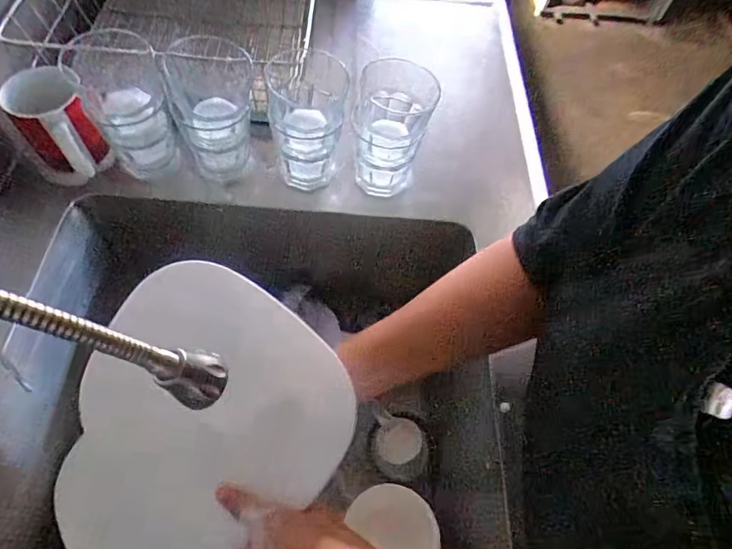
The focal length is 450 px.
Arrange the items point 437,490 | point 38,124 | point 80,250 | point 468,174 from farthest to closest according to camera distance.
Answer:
point 468,174, point 437,490, point 80,250, point 38,124

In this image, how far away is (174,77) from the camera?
523 mm

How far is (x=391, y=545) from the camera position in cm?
55.0

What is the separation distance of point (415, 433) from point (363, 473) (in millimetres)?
94

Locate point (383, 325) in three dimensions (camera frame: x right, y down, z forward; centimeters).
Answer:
(1.7, 5.0, 44.4)

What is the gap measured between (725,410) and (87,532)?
2.027 feet

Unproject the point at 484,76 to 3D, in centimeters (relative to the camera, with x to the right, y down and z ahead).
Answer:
(23.5, -39.3, 89.7)

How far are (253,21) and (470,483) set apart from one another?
76.2 centimetres

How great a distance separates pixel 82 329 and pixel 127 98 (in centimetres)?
37.4

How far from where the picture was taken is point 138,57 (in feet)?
1.671

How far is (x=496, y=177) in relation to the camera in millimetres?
1087

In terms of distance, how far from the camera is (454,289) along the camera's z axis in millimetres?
438

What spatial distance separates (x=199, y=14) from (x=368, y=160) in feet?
1.267

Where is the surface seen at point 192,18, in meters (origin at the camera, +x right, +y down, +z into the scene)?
(-0.264, -0.390, 0.690)

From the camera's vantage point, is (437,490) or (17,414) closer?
(17,414)

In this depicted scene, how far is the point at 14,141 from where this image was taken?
1.923 feet

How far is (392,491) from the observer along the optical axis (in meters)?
0.583

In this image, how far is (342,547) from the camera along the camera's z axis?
1.217 feet

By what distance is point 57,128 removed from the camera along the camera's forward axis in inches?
19.93

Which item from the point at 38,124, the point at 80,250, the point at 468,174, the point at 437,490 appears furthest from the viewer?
the point at 468,174

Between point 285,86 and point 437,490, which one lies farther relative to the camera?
point 437,490

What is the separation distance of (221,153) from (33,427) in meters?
0.389
